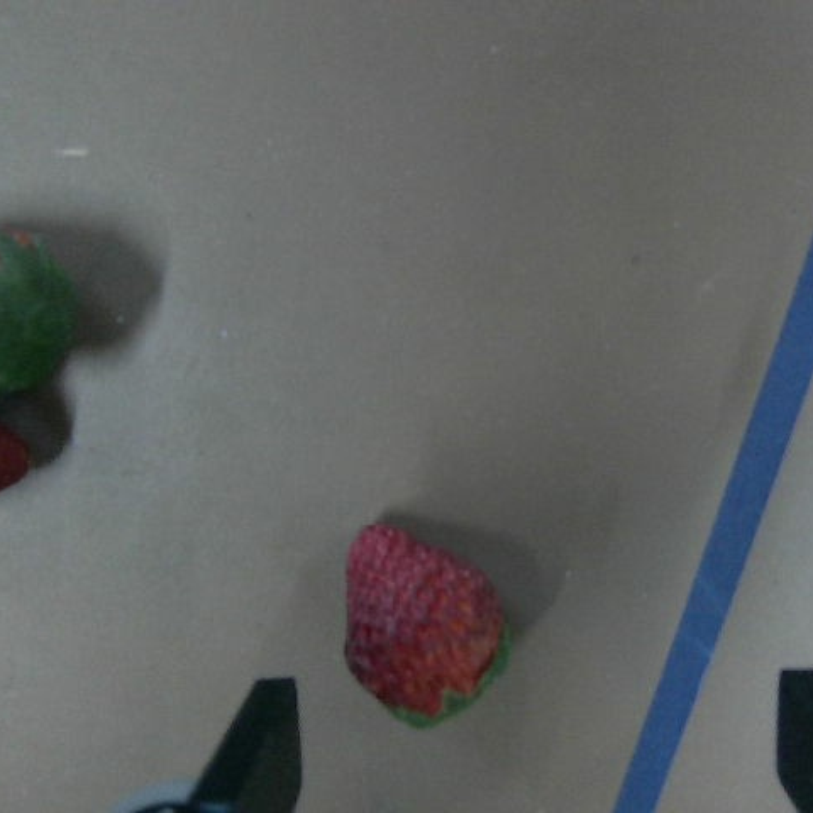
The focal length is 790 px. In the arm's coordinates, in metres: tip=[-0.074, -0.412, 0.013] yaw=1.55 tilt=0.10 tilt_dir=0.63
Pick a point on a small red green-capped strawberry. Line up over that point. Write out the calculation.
Small red green-capped strawberry: pixel (2, 300)
Where the gripper would land: (523, 649)
Gap right in the image ≈ -0.089 m
Gap up in the image ≈ 0.082 m
Image right, in the arm's axes = (cos(yaw), sin(yaw)) = (cos(1.55), sin(1.55)) = (0.021, 1.000)
Image up, in the arm's axes = (-sin(yaw), cos(yaw)) = (-1.000, 0.021)
Move = gap right × image right + gap up × image up = -0.089 × (0.021, 1.000) + 0.082 × (-1.000, 0.021) = (-0.084, -0.087) m
Target = tip + move = (-0.074, -0.412) + (-0.084, -0.087) = (-0.158, -0.499) m
Length of the move = √((-0.084)² + (-0.087)²) = 0.121 m
Lined up before moving (within 0.02 m)? 0.121 ≥ 0.02, so no
